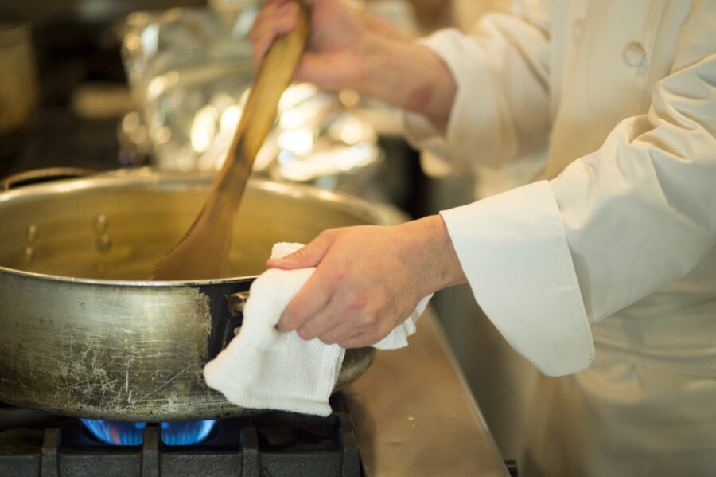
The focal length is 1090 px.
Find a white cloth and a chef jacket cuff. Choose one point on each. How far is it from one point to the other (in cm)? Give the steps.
White cloth: pixel (283, 353), depth ≈ 77.2 cm
Chef jacket cuff: pixel (524, 275), depth ≈ 80.6 cm
Offset across the image ≈ 18.5 cm
Depth offset = 80.6 − 77.2 = 3.4 cm
Straight-line distance = √(offset across the image² + depth offset²) = √(18.5² + 3.4²) = 18.8 cm
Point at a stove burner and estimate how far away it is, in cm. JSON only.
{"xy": [138, 432], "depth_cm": 86.8}
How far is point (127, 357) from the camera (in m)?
0.780
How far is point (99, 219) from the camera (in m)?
1.039
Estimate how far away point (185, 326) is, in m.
0.777
